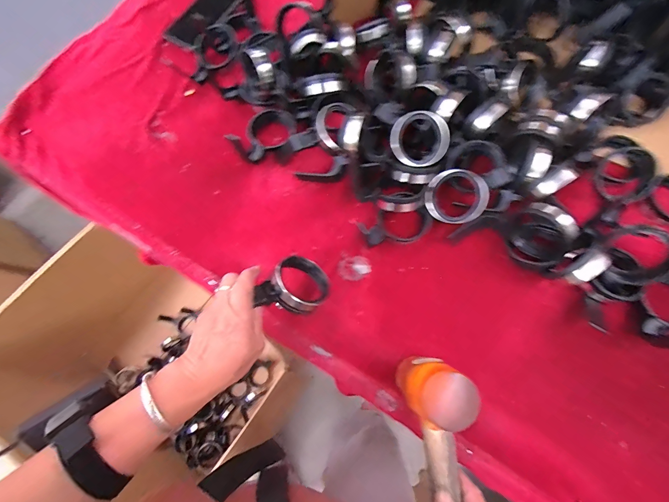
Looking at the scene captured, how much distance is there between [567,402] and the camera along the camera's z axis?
1.205ft

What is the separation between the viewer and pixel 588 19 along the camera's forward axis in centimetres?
47.9

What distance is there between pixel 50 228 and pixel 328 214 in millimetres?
1590

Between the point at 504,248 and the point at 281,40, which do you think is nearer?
the point at 504,248

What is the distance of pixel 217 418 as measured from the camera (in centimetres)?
96.0

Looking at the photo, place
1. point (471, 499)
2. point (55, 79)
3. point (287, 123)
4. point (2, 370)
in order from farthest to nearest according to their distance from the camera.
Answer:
1. point (2, 370)
2. point (55, 79)
3. point (287, 123)
4. point (471, 499)

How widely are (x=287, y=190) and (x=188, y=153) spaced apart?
180 millimetres

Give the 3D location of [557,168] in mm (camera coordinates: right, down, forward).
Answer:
(280, -103, 379)

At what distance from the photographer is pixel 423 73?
0.448 metres

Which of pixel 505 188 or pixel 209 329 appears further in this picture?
pixel 505 188

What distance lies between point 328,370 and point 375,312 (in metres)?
0.094

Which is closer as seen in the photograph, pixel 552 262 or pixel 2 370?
pixel 552 262

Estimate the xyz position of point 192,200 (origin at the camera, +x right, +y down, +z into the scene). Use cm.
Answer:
(-21.9, -7.8, 46.7)

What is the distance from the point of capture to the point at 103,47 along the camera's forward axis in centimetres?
55.5

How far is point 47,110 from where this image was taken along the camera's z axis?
20.29 inches

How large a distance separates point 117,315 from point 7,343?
0.808 ft

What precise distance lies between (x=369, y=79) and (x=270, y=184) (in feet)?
0.747

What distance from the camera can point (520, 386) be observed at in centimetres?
37.3

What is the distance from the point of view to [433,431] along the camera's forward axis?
299 millimetres

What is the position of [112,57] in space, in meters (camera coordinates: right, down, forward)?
(-0.400, -0.350, 0.548)

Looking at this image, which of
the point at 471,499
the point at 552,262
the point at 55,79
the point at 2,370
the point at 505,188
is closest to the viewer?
the point at 471,499

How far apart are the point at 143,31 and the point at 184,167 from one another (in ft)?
1.052

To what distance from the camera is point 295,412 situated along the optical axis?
1031mm
